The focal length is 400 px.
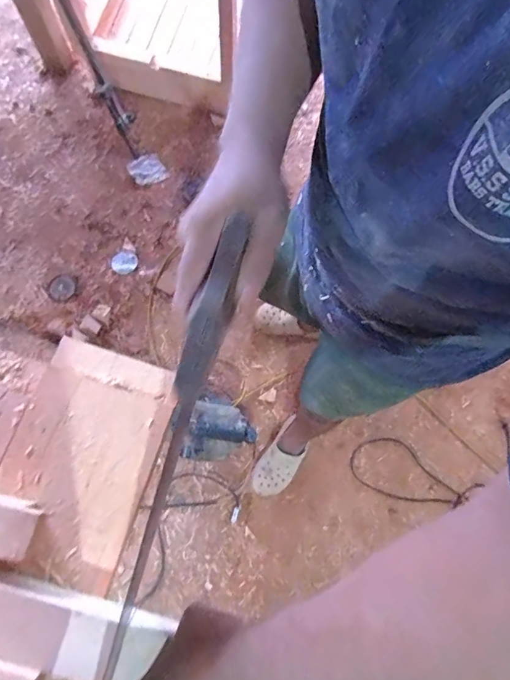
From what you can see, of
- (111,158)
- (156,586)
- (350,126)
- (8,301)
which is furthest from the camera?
(111,158)

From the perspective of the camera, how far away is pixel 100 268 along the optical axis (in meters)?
1.380

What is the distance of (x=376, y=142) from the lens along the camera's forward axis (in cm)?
25.3

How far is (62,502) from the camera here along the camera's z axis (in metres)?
0.413

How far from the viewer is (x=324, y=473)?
126.8cm

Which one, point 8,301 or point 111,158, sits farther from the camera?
point 111,158

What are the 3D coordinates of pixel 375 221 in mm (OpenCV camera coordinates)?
(83, -82, 281)

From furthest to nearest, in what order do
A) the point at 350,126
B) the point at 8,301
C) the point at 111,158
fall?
the point at 111,158
the point at 8,301
the point at 350,126

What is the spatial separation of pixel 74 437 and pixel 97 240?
1131mm

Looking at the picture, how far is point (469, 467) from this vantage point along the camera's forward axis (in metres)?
1.306

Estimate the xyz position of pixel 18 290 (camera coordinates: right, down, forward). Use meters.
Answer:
(-0.793, -0.167, 1.345)

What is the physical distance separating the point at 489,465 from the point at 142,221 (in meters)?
1.435

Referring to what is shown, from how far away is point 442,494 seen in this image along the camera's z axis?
127.3cm

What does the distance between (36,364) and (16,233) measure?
118.5 cm

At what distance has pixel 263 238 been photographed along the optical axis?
1.018ft

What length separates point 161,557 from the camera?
117.5cm

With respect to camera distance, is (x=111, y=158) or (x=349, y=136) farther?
(x=111, y=158)

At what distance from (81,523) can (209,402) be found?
0.695 meters

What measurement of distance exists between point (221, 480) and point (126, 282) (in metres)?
0.726

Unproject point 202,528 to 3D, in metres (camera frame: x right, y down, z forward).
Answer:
(-0.160, 0.577, 1.216)

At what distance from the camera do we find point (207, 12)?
158.3 cm

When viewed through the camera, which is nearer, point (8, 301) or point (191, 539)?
point (191, 539)

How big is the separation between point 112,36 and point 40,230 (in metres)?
0.777
